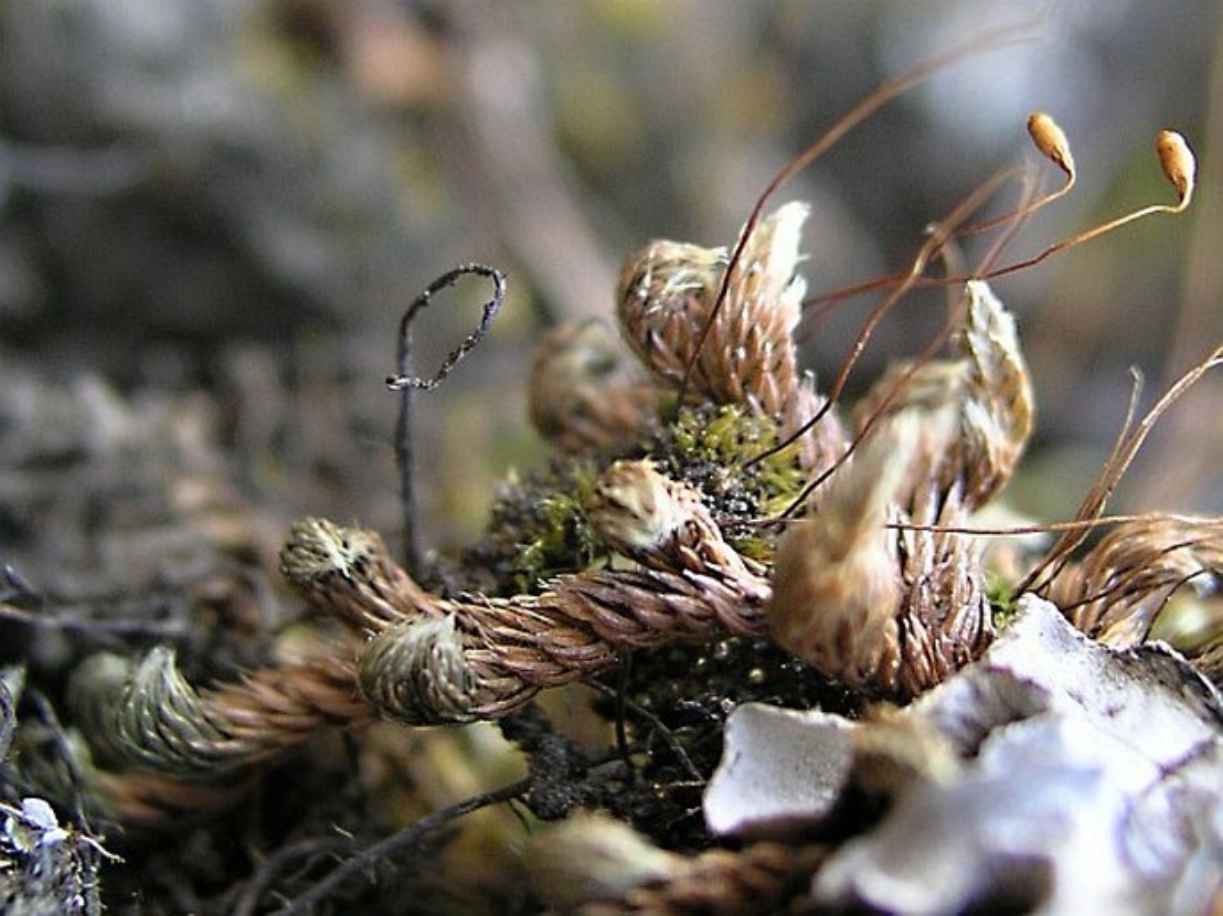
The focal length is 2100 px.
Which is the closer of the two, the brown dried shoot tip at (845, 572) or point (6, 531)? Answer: the brown dried shoot tip at (845, 572)
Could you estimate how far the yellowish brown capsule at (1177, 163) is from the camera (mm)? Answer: 51 millimetres
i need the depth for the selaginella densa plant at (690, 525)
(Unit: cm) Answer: 5.0 centimetres
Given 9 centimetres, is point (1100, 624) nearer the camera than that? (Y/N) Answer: Y
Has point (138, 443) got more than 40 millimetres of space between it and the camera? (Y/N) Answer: Y
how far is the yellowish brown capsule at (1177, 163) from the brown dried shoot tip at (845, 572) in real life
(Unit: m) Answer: 0.014 metres
